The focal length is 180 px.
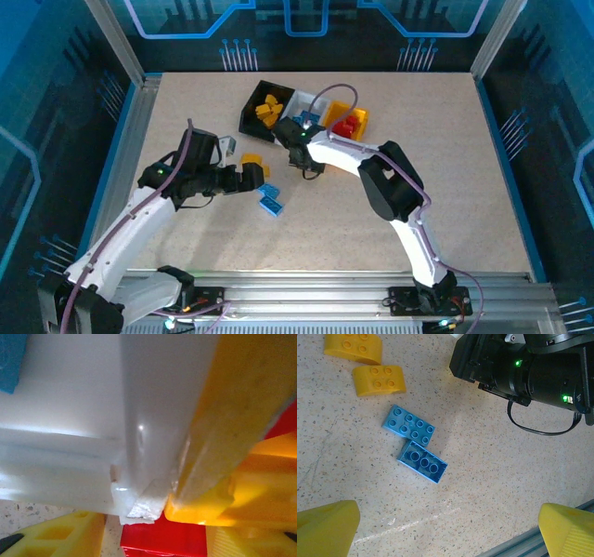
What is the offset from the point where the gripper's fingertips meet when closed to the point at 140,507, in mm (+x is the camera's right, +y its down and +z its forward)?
(-4, -15, -33)

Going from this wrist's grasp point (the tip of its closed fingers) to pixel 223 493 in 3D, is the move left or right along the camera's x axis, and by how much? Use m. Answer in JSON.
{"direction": "right", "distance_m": 0.021}

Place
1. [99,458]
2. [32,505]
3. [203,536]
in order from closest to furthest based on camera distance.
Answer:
1. [99,458]
2. [203,536]
3. [32,505]

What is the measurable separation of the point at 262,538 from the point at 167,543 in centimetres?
3.3

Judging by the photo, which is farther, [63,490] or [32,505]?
[32,505]

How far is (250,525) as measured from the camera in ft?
0.200

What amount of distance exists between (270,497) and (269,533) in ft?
0.060

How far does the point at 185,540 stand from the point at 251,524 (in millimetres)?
25

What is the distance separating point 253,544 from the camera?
5.7 cm

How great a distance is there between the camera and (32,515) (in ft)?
0.315

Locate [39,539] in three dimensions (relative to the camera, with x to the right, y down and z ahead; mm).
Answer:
(-37, 31, 60)

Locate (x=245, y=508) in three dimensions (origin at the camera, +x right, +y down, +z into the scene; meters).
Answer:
(0.030, 0.019, 0.057)

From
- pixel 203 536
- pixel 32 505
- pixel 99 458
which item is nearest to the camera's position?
pixel 99 458

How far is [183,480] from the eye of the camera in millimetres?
54

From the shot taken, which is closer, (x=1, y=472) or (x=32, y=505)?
(x=1, y=472)

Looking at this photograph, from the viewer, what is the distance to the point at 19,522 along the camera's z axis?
9.6cm

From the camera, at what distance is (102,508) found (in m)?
0.062

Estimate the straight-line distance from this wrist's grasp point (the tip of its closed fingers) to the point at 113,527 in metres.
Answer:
0.021

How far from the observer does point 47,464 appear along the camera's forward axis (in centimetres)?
5.0

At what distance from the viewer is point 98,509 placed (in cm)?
6.3

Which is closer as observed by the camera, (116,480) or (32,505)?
(116,480)

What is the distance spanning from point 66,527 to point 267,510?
0.072 metres

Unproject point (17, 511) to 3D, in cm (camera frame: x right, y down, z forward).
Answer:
(-7.1, 3.4, 9.6)

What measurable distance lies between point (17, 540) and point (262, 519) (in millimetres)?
82

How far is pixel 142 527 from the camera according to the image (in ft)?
0.228
